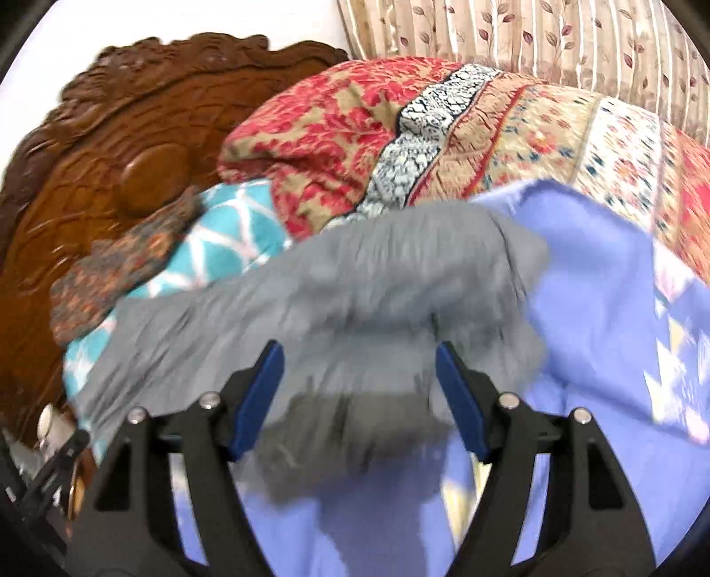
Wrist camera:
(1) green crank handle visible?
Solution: Nope.
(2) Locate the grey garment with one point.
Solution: (x=355, y=302)
